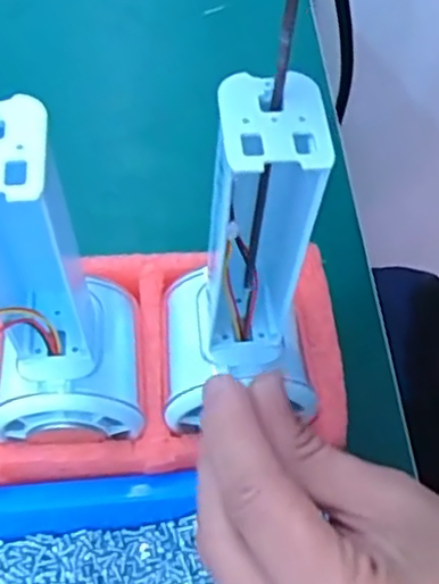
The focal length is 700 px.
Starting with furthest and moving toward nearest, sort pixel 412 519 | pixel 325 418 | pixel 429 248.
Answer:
pixel 429 248 → pixel 325 418 → pixel 412 519

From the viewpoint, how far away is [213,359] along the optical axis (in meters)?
0.245

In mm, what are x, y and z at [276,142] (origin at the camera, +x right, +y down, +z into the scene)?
(14, -35, 171)

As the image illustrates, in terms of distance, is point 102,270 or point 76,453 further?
point 102,270

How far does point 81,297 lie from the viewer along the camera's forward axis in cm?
26.1

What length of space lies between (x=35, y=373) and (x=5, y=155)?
0.095 m

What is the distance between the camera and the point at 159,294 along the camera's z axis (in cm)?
28.8

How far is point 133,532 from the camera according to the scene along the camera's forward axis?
0.271 meters

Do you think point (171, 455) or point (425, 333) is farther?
point (425, 333)

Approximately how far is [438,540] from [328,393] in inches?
3.68

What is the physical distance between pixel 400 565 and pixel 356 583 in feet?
0.059

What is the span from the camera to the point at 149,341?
278 millimetres

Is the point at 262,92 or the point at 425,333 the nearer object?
the point at 262,92

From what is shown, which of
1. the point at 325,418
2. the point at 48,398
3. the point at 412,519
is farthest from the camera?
the point at 325,418

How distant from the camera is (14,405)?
23.6 cm

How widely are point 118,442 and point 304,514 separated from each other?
107mm

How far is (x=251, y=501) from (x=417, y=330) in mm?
325

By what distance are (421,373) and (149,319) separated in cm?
21.0

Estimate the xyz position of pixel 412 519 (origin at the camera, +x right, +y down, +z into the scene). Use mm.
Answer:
(50, 59, 182)

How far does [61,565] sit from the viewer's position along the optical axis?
0.866 ft

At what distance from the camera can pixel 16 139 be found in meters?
0.168

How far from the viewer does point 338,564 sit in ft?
0.522

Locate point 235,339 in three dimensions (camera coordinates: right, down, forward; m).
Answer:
(0.006, 0.017, 0.247)
